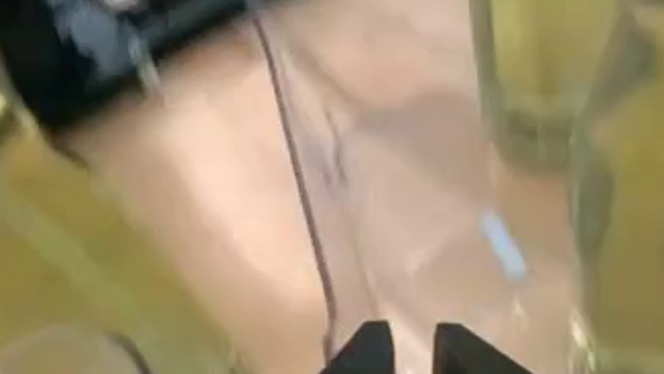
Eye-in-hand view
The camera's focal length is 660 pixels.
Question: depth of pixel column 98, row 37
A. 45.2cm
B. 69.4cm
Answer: A

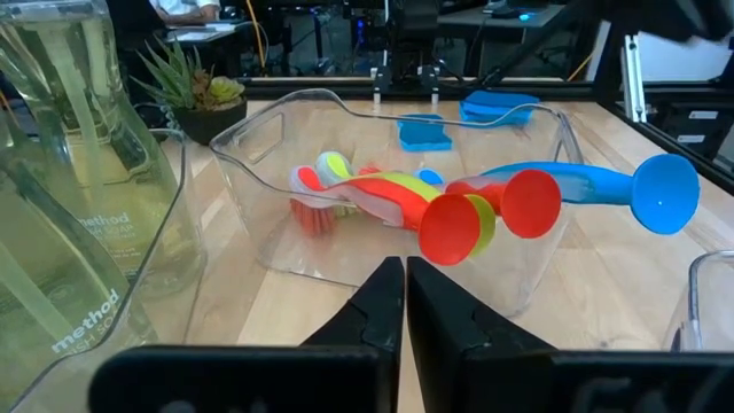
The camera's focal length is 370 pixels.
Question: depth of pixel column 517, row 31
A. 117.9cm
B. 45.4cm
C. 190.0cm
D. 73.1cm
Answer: A

